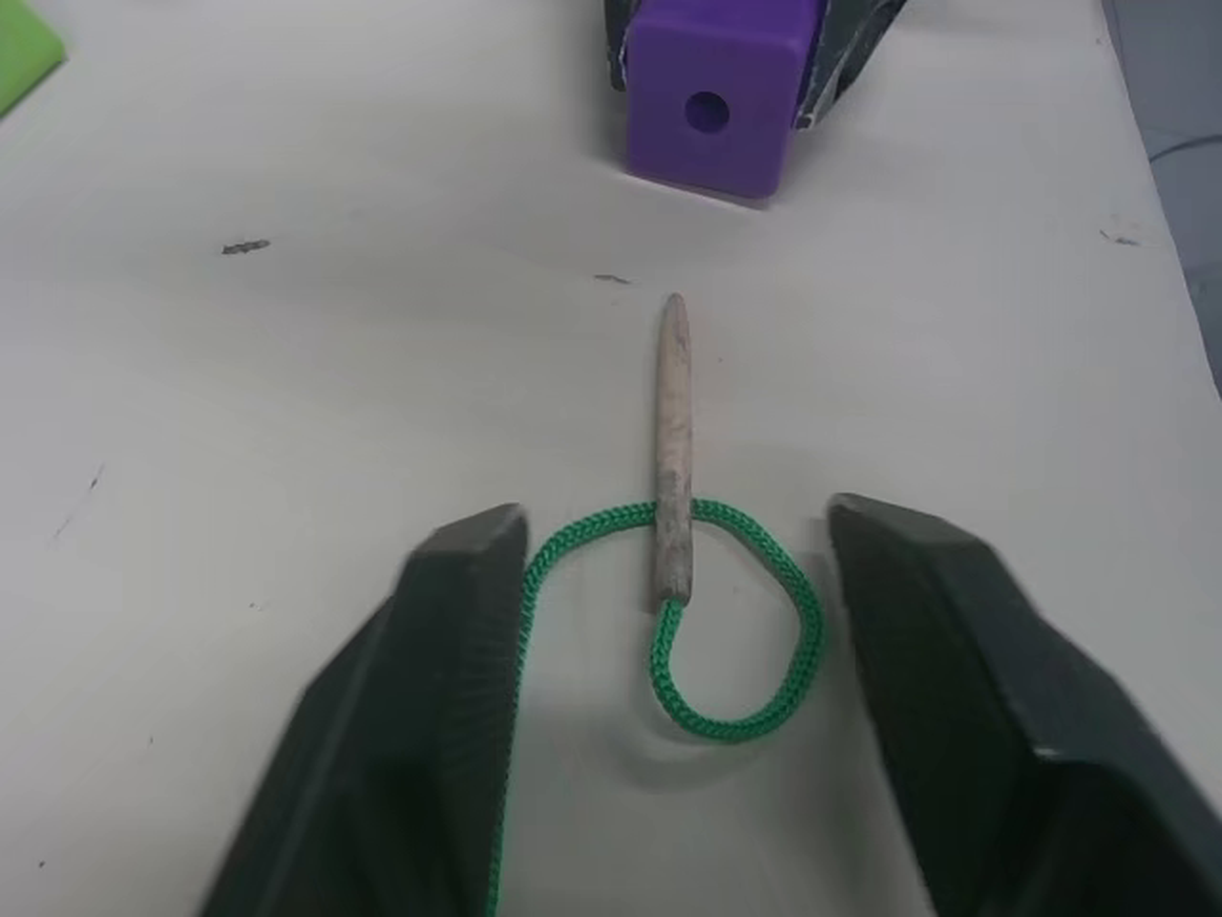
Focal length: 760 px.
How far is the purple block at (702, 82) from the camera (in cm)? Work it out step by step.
Real size ~ 2.8 cm
Edge pixels: (627, 67), (797, 101)
Apparent size = sqrt((797 - 627)**2 + (101 - 67)**2) = 173 px
Depth = focal length * real size / apparent size = 760 * 2.8 / 173 = 12.3 cm
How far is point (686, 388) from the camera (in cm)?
11.2
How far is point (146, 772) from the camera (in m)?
0.087
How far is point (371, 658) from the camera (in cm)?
6.4
